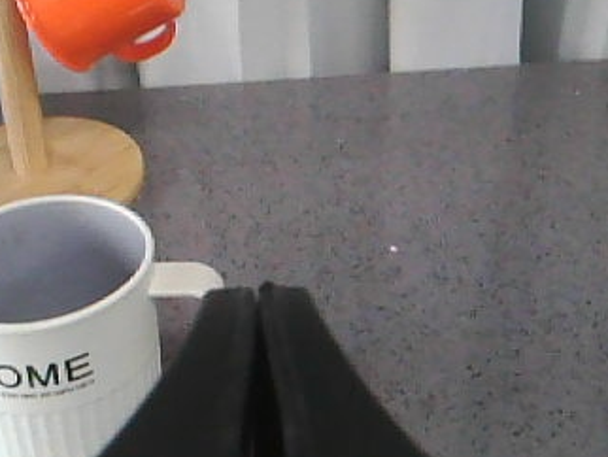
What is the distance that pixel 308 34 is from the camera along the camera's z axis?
0.661 meters

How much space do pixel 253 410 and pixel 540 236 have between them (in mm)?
441

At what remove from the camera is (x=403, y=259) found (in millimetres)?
498

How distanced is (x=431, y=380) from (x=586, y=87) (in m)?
0.309

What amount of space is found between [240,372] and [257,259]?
16.02 inches

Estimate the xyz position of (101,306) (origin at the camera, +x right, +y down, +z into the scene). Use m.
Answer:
(-0.070, 0.027, 0.321)

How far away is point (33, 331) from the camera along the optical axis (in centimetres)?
31.4

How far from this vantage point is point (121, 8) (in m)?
0.466

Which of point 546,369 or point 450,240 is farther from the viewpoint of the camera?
point 450,240

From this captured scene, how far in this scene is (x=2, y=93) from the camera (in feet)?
1.695

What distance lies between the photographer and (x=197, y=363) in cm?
9.4

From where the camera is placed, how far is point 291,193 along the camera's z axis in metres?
0.550

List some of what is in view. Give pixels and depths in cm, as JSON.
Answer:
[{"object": "cup", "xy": [42, 361], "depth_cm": 32.2}]

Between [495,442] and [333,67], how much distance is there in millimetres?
358

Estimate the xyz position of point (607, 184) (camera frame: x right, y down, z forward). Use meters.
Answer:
(0.175, -0.027, 0.553)

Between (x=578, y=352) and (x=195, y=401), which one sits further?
(x=578, y=352)

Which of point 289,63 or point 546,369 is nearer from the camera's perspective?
point 546,369

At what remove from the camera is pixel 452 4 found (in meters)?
0.643
